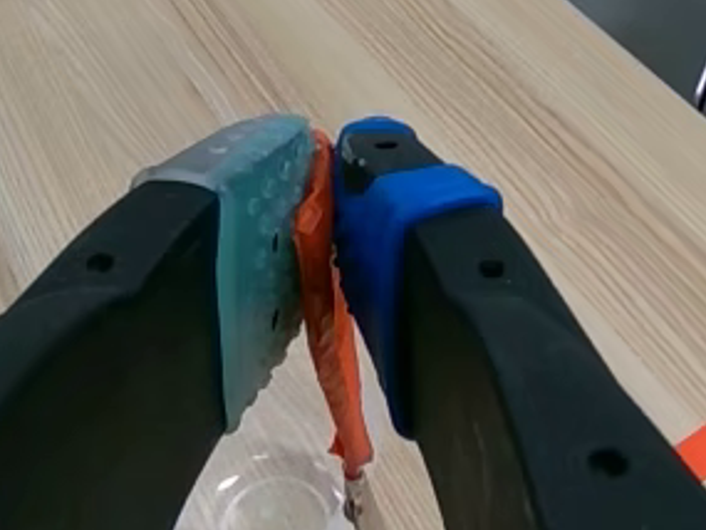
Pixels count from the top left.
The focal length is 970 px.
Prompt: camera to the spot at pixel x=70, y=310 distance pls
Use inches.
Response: 3.2 inches

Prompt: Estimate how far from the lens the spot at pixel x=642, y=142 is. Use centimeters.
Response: 58.1 centimeters

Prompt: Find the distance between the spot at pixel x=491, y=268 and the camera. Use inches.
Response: 3.7 inches

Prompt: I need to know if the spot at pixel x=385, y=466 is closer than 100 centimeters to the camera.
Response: yes

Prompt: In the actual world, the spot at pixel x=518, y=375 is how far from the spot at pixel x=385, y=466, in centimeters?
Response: 39.9 centimeters

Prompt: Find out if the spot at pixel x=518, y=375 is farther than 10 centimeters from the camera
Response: no

